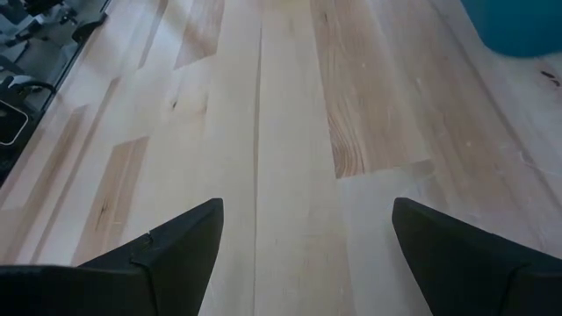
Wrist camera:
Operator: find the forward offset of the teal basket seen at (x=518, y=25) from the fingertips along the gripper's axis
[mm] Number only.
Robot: 41
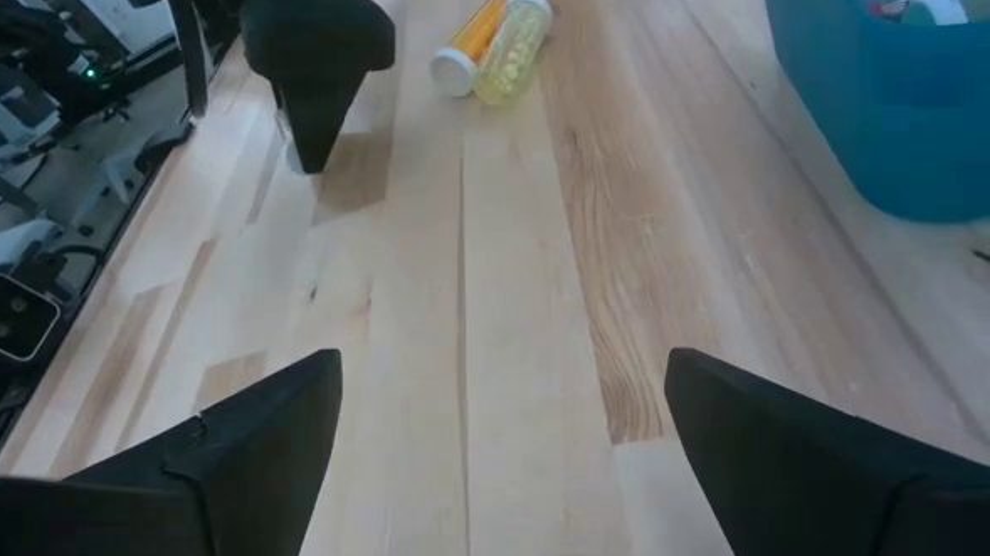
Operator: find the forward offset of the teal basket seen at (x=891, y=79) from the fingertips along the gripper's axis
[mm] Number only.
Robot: 30
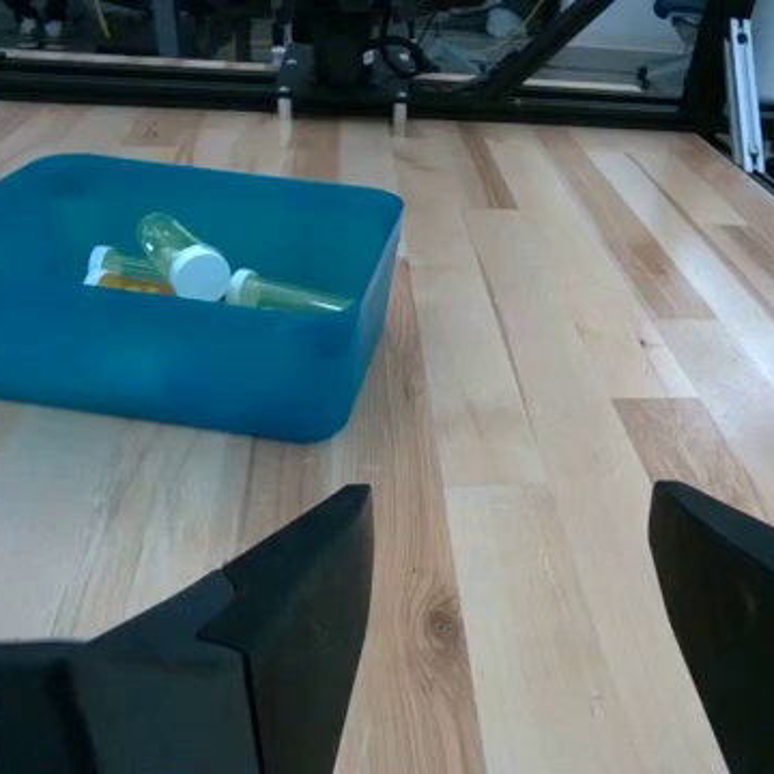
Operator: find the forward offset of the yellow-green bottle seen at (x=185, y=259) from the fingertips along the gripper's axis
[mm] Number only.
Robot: 211
